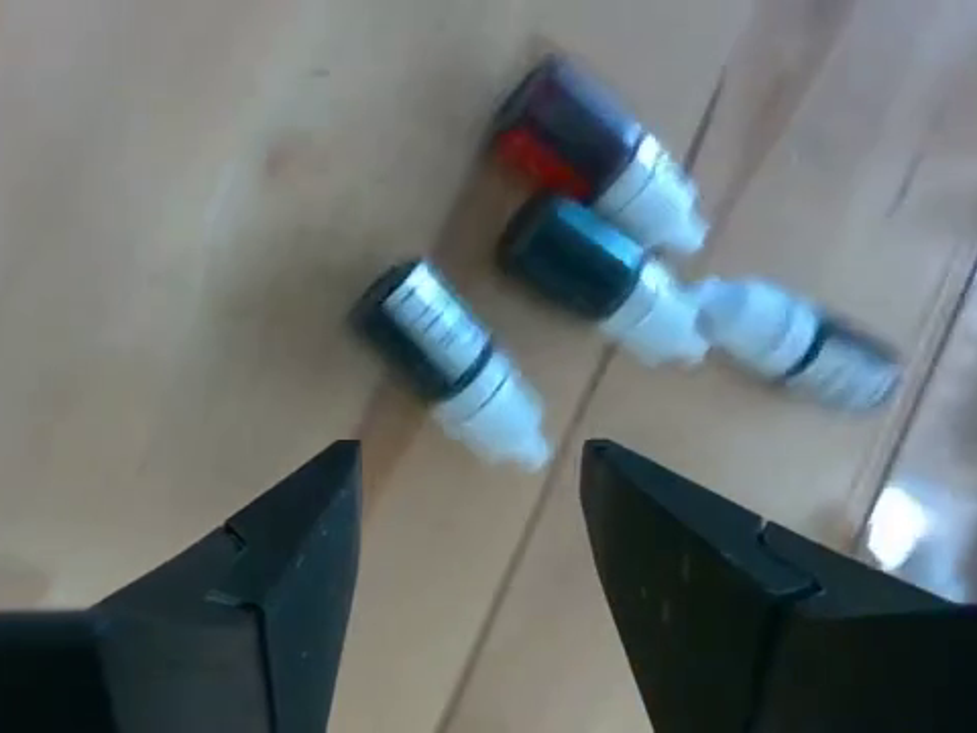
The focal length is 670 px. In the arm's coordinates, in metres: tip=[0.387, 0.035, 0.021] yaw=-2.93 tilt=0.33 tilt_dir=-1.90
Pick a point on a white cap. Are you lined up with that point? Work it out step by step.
White cap: pixel (489, 416)
Going straight down, the gripper lands at: (447, 443)
Gap right in the picture ≈ 0.005 m
Gap up in the picture ≈ 0.008 m
Picture right, in the arm's axes = (cos(yaw), sin(yaw)) = (cos(-2.93), sin(-2.93)) = (-0.978, -0.210)
Picture up, in the arm's axes = (-sin(yaw), cos(yaw)) = (0.210, -0.978)
Move = gap right × picture right + gap up × picture up = 0.005 × (-0.978, -0.210) + 0.008 × (0.210, -0.978) = (-0.003, -0.009) m
New position = tip + move = (0.387, 0.035) + (-0.003, -0.009) = (0.384, 0.026) m
Distance to move = √((-0.003)² + (-0.009)²) = 0.009 m
Lined up (within 0.02 m)? 0.009 < 0.02, so yes
